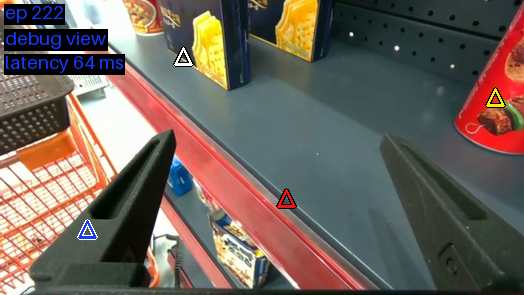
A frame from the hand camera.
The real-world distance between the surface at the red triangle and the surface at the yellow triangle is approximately 0.169 meters.
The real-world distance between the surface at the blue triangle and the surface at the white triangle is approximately 0.327 meters.
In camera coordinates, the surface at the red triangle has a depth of 0.199 meters.
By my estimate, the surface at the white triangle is 0.360 meters from the camera.
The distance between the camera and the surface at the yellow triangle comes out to 0.193 meters.
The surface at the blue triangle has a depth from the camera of 0.073 meters.
